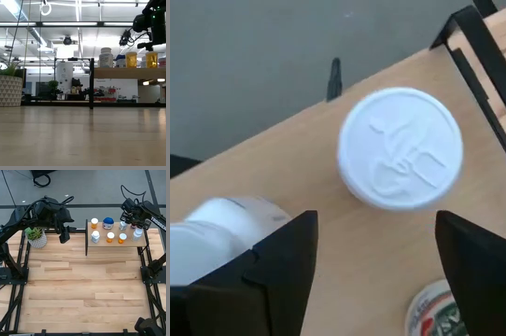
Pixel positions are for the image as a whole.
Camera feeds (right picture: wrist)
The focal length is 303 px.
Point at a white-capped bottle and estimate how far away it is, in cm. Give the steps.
Location: (400, 161)
Edge pixels: (400, 88), (400, 209)
Apparent span = 209 − 88 = 121 px
Physical span ≈ 4.0 cm
Depth = focal length × physical span ÷ apparent span = 303 × 4.0 ÷ 121 = 10.0 cm
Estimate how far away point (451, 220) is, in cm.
9.4
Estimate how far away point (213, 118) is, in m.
1.164
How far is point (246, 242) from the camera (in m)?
0.093
